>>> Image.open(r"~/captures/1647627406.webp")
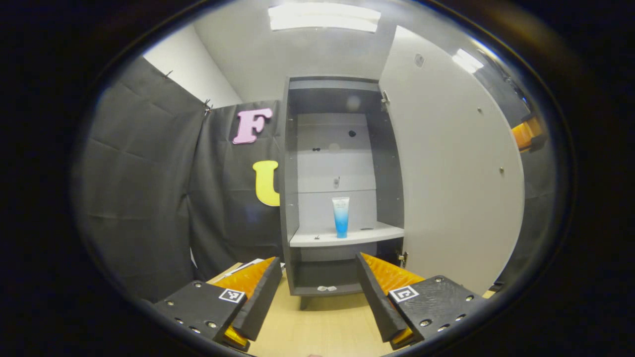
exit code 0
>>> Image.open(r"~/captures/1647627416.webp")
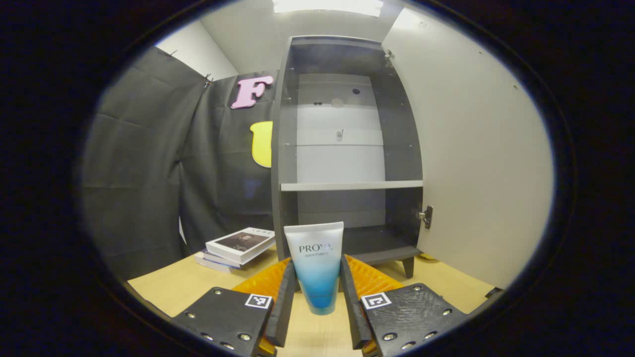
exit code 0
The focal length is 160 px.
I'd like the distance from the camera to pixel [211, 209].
80cm
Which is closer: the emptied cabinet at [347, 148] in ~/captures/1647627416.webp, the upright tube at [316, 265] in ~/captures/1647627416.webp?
The upright tube
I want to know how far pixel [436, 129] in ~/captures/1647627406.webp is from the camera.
27cm
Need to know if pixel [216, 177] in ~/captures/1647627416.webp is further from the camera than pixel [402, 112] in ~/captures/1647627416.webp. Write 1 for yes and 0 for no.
1
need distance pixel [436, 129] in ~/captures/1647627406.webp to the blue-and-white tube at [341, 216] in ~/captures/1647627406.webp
38cm
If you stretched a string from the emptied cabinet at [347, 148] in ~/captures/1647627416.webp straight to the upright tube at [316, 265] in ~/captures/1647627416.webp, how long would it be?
58cm
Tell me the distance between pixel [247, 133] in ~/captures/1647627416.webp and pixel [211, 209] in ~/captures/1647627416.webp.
58cm
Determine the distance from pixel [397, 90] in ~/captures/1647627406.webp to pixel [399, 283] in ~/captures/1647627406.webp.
57cm
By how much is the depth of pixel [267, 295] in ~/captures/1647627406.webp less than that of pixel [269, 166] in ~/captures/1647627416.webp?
75cm
